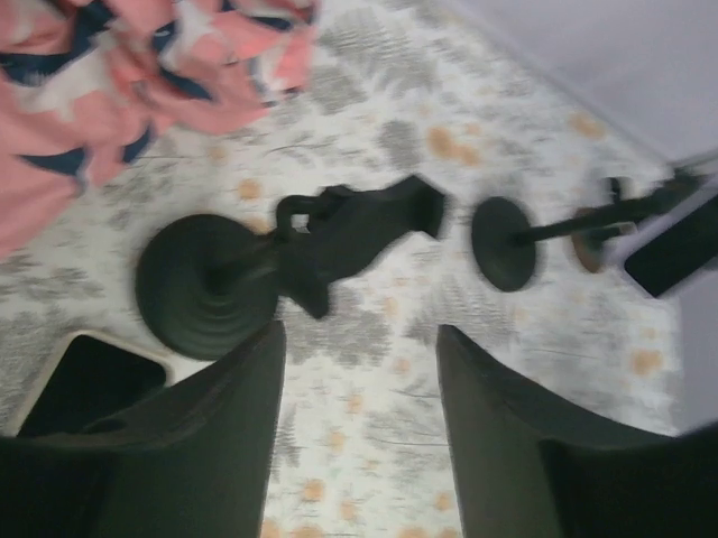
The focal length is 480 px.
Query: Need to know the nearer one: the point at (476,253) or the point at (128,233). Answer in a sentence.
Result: For the point at (476,253) versus the point at (128,233), closer to the camera is the point at (128,233).
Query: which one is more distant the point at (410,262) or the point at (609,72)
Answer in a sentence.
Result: Of the point at (410,262) and the point at (609,72), the one farther from the camera is the point at (609,72).
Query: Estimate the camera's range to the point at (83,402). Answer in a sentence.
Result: The distance from the camera to the point at (83,402) is 30.5 centimetres.
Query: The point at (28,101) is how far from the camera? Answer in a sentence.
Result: From the lens, the point at (28,101) is about 30.6 centimetres away.
